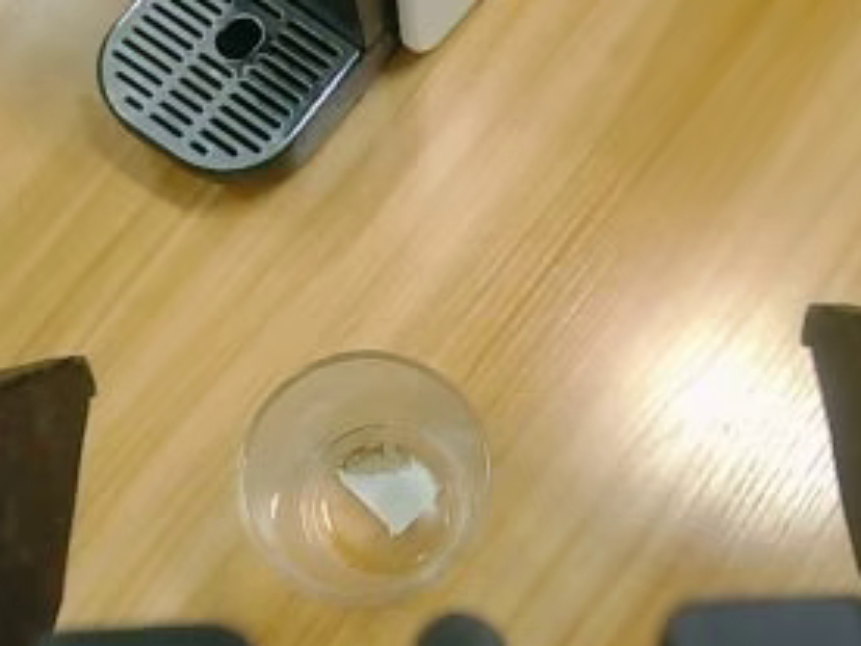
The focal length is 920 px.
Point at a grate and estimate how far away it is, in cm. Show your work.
Location: (219, 70)
Opposite edges: (130, 10), (304, 126)
Size in pixels = sqrt((304 - 130)^2 + (126 - 10)^2) = 209 px
Actual size ≈ 8.1 cm
Depth = focal length * actual size / size in pixels = 920 * 8.1 / 209 = 35.7 cm
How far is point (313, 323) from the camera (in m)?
0.350
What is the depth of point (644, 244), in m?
0.354
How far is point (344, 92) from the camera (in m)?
0.347
